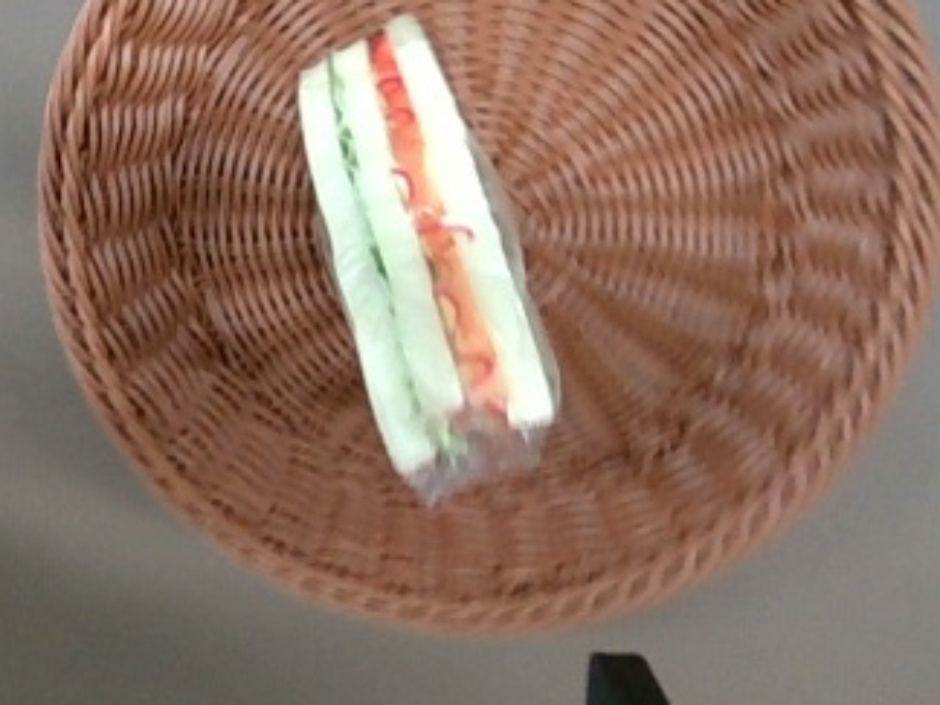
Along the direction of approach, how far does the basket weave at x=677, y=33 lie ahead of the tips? 0.24 metres
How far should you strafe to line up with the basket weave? Right: 0.13 metres
